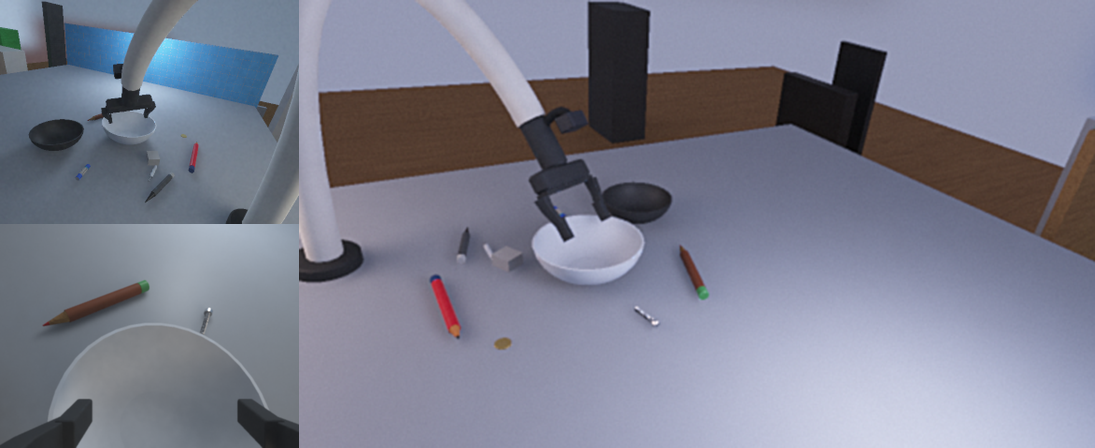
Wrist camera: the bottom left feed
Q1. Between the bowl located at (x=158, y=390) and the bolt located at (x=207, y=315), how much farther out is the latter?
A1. 7 cm.

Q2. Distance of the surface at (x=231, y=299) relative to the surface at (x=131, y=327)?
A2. 20 cm.

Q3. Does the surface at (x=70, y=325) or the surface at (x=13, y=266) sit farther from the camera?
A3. The surface at (x=13, y=266).

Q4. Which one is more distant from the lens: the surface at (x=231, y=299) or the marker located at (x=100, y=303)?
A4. The surface at (x=231, y=299).

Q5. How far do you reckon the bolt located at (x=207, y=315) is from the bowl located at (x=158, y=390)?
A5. 13 cm.

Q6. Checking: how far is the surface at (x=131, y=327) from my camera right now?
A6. 19 cm.

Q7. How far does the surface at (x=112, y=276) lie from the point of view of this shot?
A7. 31 cm.

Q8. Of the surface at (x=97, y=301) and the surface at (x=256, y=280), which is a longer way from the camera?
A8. The surface at (x=256, y=280).

